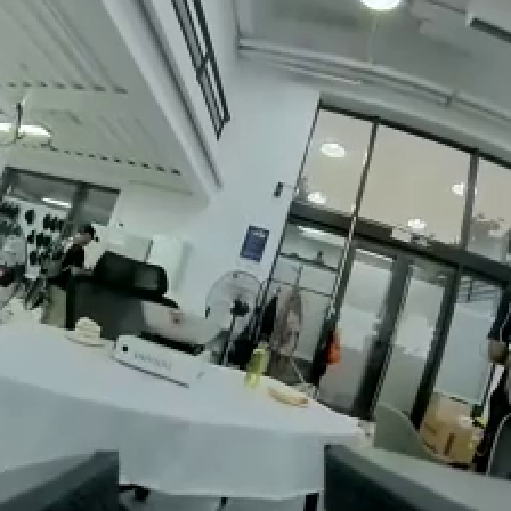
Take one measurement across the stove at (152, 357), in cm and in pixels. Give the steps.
Physical size ~ 28.1 cm
Endpoints: (115, 345), (202, 374)
Size in the image = sqrt((202 - 115)**2 + (374 - 345)**2) = 92 px
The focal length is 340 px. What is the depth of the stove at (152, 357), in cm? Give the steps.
Distance = focal length * physical size / size in the image = 340 * 28.1 / 92 = 103.8 cm
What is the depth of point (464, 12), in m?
2.959
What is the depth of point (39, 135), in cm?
343.6
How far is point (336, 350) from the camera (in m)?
3.993
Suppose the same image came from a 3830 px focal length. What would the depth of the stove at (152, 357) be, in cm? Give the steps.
Distance = focal length * physical size / size in the image = 3830 * 28.1 / 92 = 1169.8 cm
